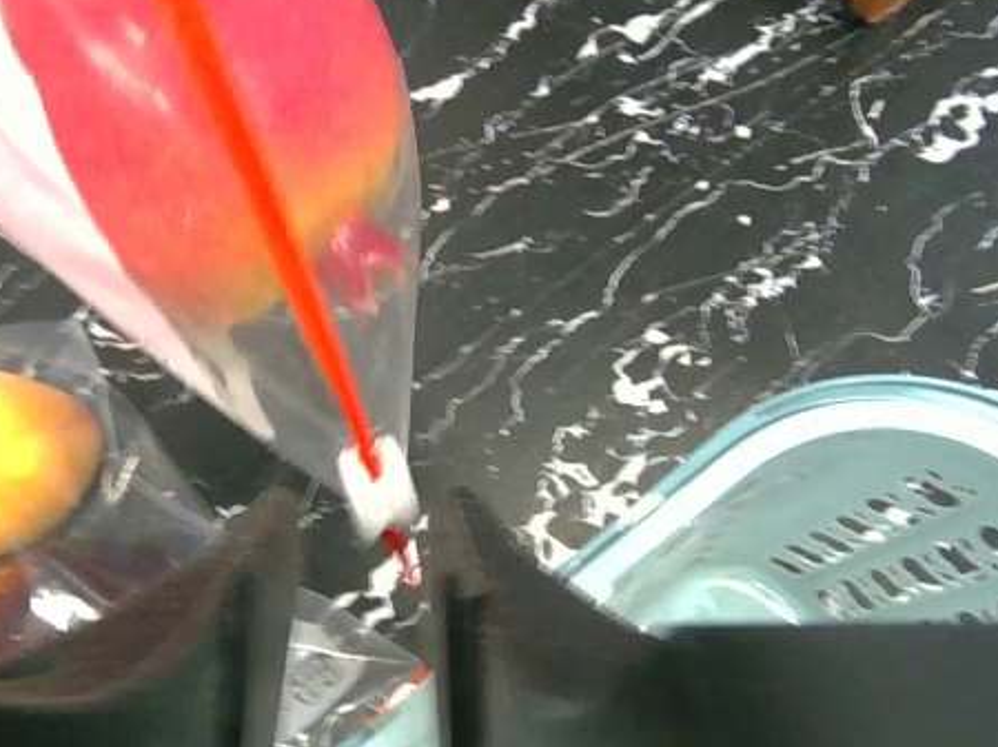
How far is it from the fingertips to the red fruit at 171,171? Answer in millimetres. Digits only.
62

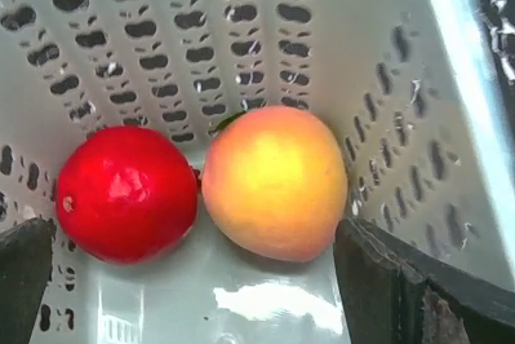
How far is it from the fingertips to the basket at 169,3? Answer in millimetres. Digits only.
105

